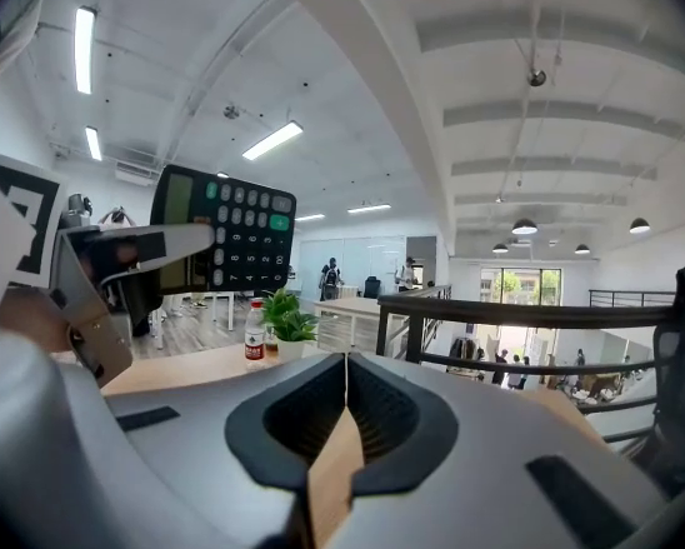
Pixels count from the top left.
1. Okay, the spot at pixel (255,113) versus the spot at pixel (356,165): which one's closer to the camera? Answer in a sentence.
That would be the spot at pixel (255,113).
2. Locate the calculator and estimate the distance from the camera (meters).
(224,229), 0.16 metres
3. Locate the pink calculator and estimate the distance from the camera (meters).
I don't see any pink calculator in this image.
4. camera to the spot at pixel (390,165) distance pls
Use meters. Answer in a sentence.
It's roughly 4.17 metres from the lens.
